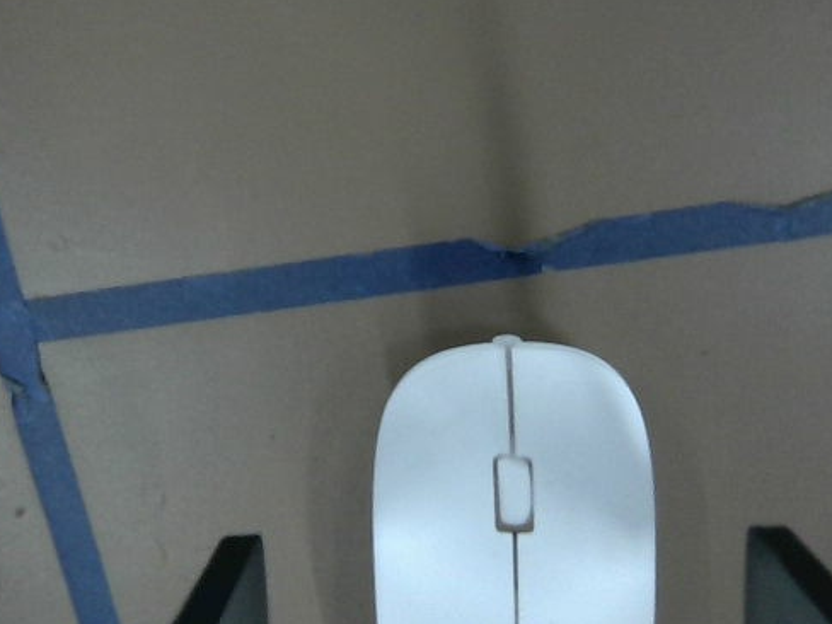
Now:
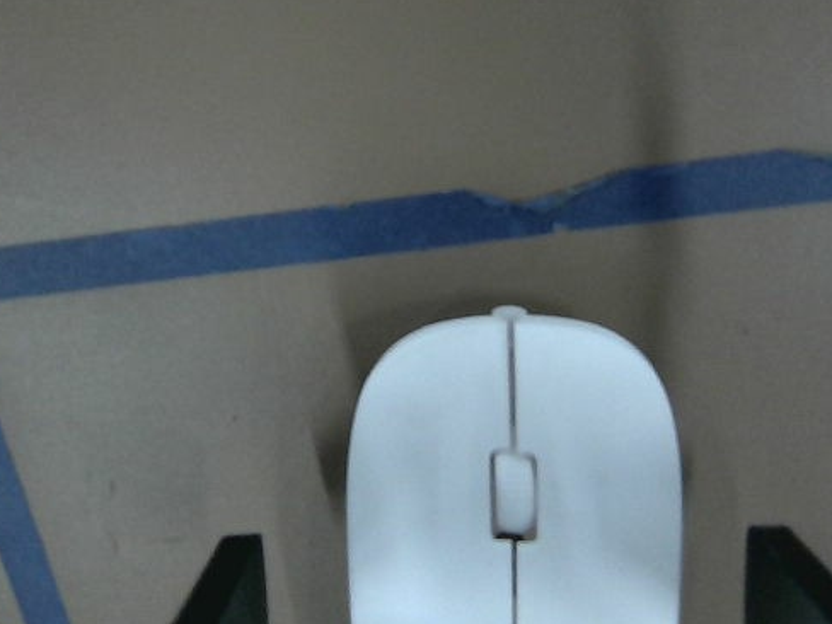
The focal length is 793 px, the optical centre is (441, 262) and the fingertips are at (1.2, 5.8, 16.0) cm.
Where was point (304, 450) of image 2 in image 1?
[333, 463]
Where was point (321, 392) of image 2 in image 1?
[348, 412]
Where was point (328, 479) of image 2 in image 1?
[354, 488]
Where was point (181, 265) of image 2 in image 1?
[230, 305]
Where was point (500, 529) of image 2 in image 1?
[502, 523]
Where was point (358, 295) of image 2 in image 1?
[380, 329]
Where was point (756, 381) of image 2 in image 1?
[714, 395]
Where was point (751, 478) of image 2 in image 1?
[714, 478]
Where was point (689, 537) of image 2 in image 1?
[665, 534]
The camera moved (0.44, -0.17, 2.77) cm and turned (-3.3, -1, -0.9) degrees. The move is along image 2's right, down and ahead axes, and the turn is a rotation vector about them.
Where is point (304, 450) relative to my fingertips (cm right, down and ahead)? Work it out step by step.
Same point in image 1: (333, 463)
Lens distortion: small
Without the rotation = (333, 463) rotated by (3.3, 1, 0.9) degrees = (346, 413)
Shift in x = 346 - 304 = 42 px
Pixels from centre = 346 - 441 = -95 px
Depth = (focal length * move right - pixels from centre * move ahead) / shift = (793 * 0.44 - (-95) * 2.77) / 42 = (348.92 - (-263.15)) / 42 = 612.07 / 42 = 14.6 cm
Right of the camera = (x - centre x) * depth / focal length = (304 - 441) * 14.6 / 793 = -2.5 cm
Down from the camera = (y - centre y) * depth / focal length = (450 - 262) * 14.6 / 793 = 3.5 cm
Offset = (right, down, depth) - fingertips = (-2.5, 3.5, 14.6) - (1.2, 5.8, 16.0) = (-3.7, -2.3, -1.4) cm
Between the fingers? no
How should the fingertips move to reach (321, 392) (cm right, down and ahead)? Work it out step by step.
Same point in image 1: (348, 412)
Lens distortion: small
Without the rotation = (348, 412) rotated by (3.3, 1, 0.9) degrees = (361, 364)
Shift in x = 361 - 321 = 40 px
Pixels from centre = 361 - 441 = -80 px
Depth = (focal length * move right - pixels from centre * move ahead) / shift = (793 * 0.44 - (-80) * 2.77) / 40 = (348.92 - (-221.6)) / 40 = 570.52 / 40 = 14.3 cm
Right of the camera = (x - centre x) * depth / focal length = (321 - 441) * 14.3 / 793 = -2.2 cm
Down from the camera = (y - centre y) * depth / focal length = (392 - 262) * 14.3 / 793 = 2.3 cm
Offset = (right, down, depth) - fingertips = (-2.2, 2.3, 14.3) - (1.2, 5.8, 16.0) = (-3.4, -3.5, -1.7) cm
Between the fingers? no
